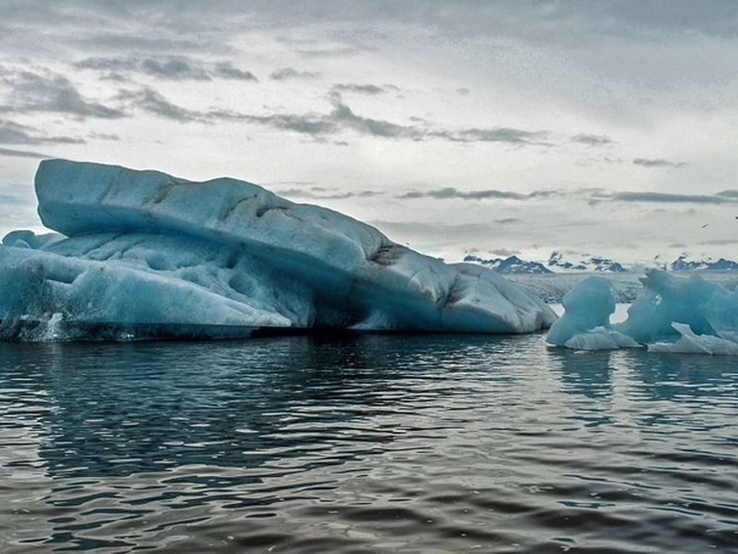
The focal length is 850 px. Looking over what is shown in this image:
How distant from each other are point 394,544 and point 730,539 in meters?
2.05

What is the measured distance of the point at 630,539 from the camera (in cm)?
522

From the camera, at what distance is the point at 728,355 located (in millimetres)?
20883

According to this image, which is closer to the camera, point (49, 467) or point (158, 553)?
point (158, 553)

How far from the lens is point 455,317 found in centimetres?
2946

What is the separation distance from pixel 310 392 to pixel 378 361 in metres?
6.11

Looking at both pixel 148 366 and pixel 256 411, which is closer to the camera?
pixel 256 411

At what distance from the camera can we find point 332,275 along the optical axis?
2783 cm

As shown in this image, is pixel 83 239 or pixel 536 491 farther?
pixel 83 239

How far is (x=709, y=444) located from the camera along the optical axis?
8476mm

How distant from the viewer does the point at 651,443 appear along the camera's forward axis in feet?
27.9

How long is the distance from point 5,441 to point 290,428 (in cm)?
297

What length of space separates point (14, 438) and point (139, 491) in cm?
301

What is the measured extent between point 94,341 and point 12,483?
59.4ft

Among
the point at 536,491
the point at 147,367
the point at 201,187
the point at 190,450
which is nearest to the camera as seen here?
the point at 536,491

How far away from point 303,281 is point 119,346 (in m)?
8.78

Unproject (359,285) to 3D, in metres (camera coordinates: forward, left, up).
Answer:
(28.34, 0.31, -0.27)

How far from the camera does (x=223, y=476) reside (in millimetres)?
6898

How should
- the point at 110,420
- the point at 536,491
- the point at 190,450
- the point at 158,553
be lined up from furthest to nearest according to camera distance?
1. the point at 110,420
2. the point at 190,450
3. the point at 536,491
4. the point at 158,553

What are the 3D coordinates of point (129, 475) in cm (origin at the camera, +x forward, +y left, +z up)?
(690, 197, -163)

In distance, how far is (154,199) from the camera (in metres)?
28.1

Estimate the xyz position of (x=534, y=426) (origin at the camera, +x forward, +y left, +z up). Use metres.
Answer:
(9.59, -1.85, -1.67)

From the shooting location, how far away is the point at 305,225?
27.0 m
